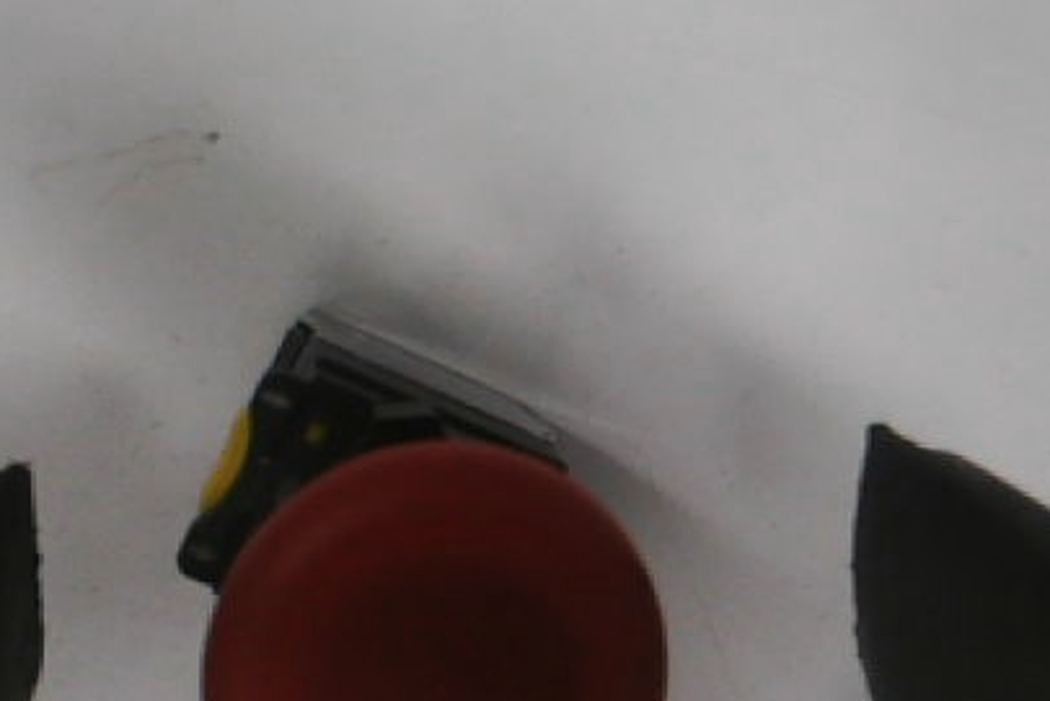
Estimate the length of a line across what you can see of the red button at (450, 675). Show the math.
True span ≈ 3.8 cm
Endpoints: (205, 675), (663, 675)
Apparent span = 663 - 205 = 458 px
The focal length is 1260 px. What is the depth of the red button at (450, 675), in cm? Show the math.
Distance from the camera = focal length * true span / apparent span = 1260 * 3.8 / 458 = 10.5 cm
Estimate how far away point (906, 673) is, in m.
0.106
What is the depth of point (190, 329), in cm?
17.3
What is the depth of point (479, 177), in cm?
17.6
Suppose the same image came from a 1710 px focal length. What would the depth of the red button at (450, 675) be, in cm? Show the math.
Distance from the camera = focal length * true span / apparent span = 1710 * 3.8 / 458 = 14.2 cm
